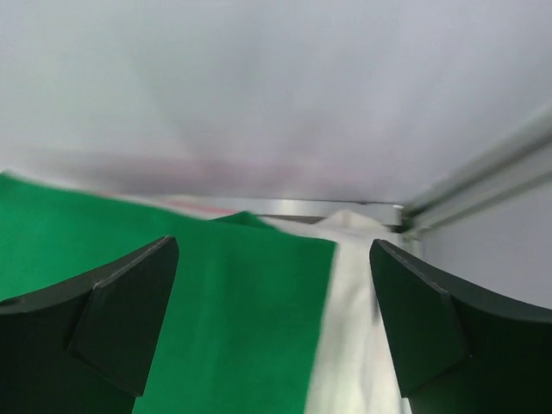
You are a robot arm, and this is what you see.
Input: Is the green cloth at (238, 340) less than 7 inches from where the fingers end?
Output: yes
